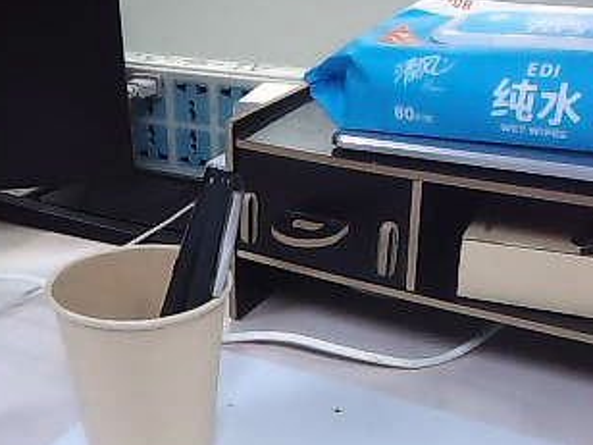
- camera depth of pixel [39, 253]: 607 mm
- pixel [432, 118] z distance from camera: 433 mm
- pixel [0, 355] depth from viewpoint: 475 mm
